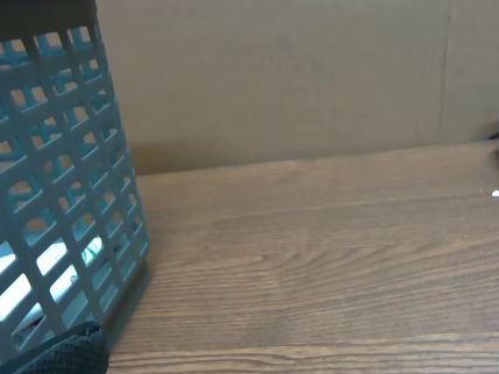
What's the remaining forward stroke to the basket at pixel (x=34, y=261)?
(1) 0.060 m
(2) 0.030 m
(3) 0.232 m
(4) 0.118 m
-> 4
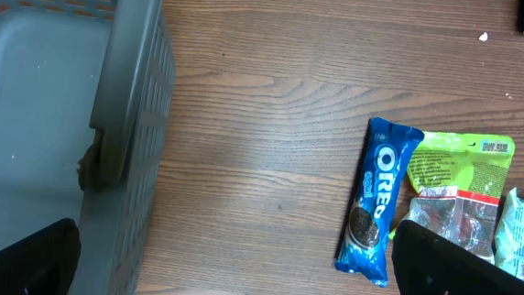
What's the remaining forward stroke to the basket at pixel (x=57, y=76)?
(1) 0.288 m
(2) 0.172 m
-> 1
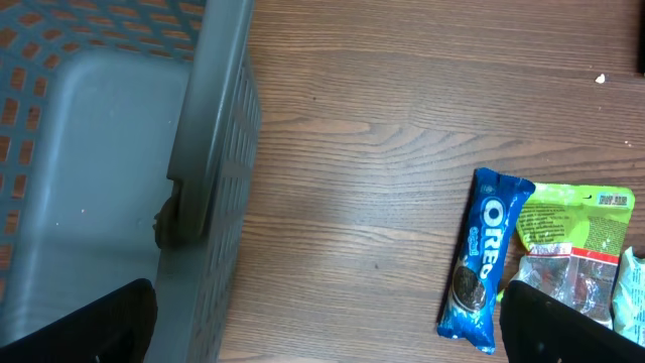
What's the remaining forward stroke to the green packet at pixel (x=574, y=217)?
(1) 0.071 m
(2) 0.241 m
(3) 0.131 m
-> 2
